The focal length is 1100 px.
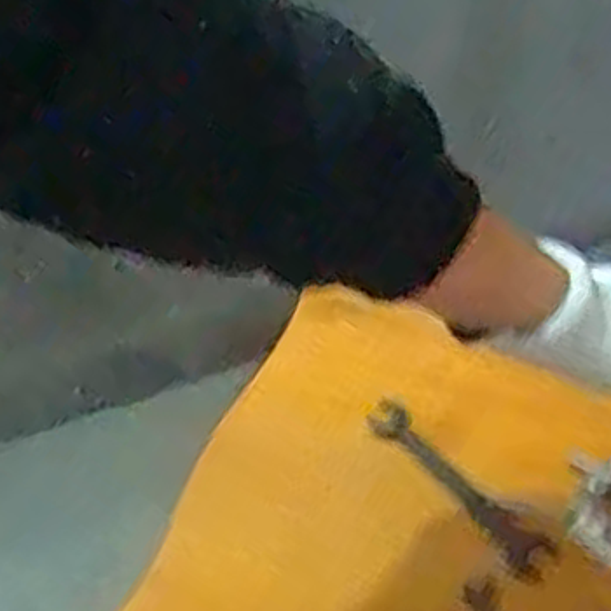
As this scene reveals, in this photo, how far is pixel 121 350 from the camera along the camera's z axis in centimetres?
114.5

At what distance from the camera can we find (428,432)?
65.3cm

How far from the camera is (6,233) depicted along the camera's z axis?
1137 millimetres

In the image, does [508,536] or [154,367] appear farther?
[154,367]

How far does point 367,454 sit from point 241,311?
1.608 ft

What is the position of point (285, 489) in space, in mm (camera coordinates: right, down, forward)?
(-11, 105, 620)

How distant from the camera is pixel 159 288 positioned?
1.135 metres

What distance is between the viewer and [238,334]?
111.9 cm

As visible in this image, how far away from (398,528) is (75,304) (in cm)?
62.6

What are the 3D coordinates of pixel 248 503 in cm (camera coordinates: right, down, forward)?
(-3.2, 11.1, 61.1)

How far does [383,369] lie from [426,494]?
3.71 inches

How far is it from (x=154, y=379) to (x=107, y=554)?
0.190 meters

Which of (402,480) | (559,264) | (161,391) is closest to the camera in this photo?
(559,264)

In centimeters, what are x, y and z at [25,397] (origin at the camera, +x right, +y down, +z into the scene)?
(-29.1, 9.6, 114.2)

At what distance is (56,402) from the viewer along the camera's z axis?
1.141 m

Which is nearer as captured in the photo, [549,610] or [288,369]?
[549,610]

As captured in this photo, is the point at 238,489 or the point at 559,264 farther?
the point at 238,489

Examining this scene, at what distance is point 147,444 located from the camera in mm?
1119

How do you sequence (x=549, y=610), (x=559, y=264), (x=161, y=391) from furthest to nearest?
1. (x=161, y=391)
2. (x=549, y=610)
3. (x=559, y=264)

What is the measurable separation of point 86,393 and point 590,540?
67.0 cm

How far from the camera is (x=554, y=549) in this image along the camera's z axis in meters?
0.596

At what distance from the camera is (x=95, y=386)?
1.141m

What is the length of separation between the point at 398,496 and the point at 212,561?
0.114 m
